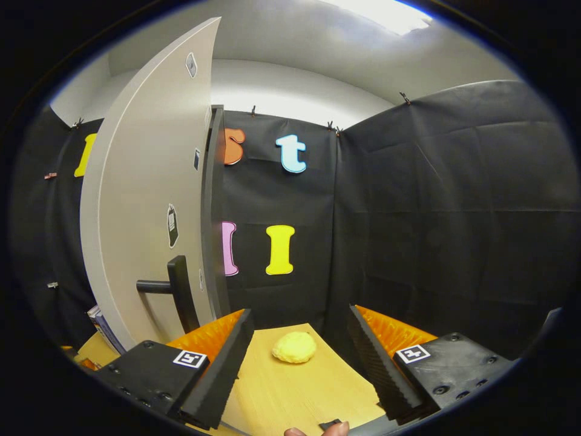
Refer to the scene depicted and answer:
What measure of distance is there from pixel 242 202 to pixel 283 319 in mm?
867

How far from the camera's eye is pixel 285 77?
3.990 ft

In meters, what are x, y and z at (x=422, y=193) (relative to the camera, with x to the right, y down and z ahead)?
(0.521, -0.114, 0.636)

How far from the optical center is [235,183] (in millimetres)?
979

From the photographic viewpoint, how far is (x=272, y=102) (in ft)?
3.79

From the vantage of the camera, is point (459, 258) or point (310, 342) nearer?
point (459, 258)

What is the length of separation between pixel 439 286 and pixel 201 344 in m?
0.78

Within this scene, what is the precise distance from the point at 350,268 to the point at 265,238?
0.52m

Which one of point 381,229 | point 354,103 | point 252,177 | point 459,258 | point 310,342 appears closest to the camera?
point 459,258

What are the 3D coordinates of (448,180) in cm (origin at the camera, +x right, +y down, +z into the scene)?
(57.2, -16.2, 52.4)

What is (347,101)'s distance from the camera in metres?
1.41

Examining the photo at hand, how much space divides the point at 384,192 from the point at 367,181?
0.453ft

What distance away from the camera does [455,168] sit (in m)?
0.49

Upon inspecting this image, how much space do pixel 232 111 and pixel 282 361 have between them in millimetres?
1442

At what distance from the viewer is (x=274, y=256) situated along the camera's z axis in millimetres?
1078

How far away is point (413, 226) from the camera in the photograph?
681 millimetres

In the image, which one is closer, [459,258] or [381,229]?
[459,258]

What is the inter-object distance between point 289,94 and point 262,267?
1401mm

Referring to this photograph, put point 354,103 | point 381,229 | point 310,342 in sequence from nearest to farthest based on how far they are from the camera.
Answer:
point 310,342, point 381,229, point 354,103

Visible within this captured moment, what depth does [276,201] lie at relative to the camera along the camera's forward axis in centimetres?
107.2

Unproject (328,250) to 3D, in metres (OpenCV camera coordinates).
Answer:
(0.238, 0.231, 1.192)

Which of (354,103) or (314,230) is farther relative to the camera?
(354,103)

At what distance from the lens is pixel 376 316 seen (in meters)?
0.11
